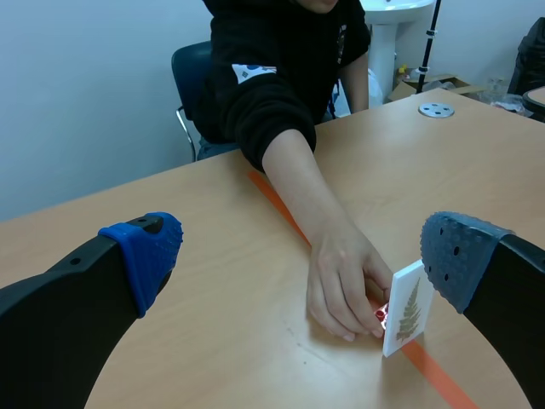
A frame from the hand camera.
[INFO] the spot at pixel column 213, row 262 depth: 43.8 cm.
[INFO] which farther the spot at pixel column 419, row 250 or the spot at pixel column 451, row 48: The spot at pixel column 451, row 48.
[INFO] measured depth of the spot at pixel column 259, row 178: 58.6 cm.
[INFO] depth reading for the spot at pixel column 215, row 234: 48.1 cm.
